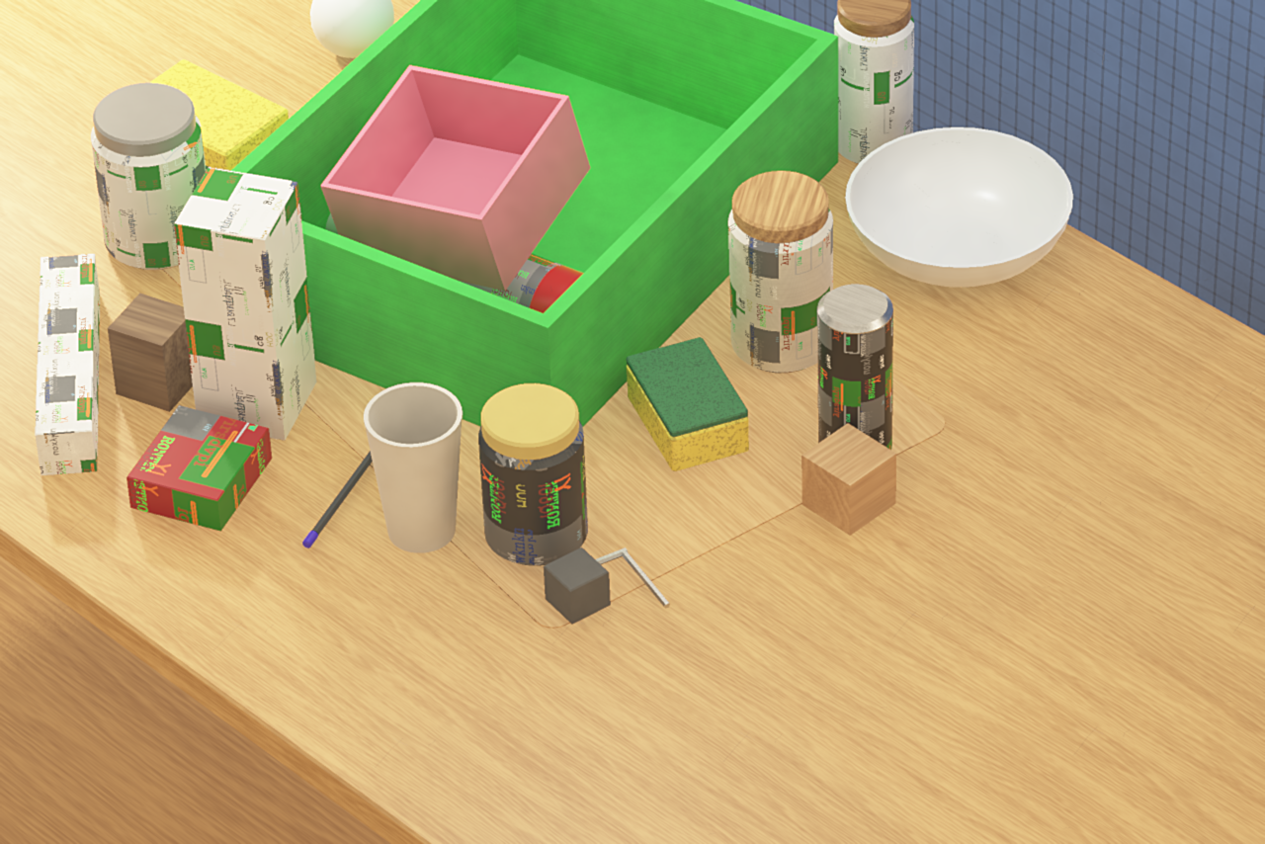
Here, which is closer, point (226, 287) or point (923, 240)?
point (226, 287)

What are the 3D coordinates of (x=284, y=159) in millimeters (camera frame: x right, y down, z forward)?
(-258, -194, 3587)

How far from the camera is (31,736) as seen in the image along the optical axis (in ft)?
13.713

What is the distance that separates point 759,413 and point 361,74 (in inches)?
16.26

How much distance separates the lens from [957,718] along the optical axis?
3265 millimetres

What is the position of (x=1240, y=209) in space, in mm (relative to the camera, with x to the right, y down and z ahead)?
(476, -167, 3788)

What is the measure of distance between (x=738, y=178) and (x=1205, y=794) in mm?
647

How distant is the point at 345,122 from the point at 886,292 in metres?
0.427

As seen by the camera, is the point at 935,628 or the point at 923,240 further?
the point at 923,240

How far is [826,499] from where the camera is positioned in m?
3.405

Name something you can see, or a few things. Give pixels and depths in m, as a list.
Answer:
- bowl [959,206]: 3.679 m
- hex key [636,570]: 3.379 m

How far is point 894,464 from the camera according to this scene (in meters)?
3.405

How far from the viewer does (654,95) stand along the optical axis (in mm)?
3784

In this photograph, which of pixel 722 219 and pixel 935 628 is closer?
pixel 935 628

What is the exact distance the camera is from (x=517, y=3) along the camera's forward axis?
381.0cm

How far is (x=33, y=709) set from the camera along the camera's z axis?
13.798ft

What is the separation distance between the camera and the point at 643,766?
10.628 feet

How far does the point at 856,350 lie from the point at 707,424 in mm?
131
